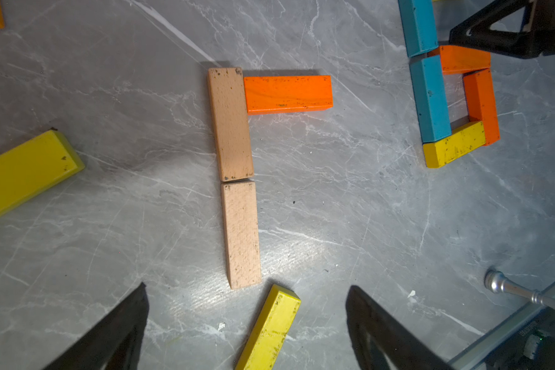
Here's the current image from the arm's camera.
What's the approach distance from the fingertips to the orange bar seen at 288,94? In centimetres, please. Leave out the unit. 14.1
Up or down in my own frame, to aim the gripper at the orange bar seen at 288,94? up
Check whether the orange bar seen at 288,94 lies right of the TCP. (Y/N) Y
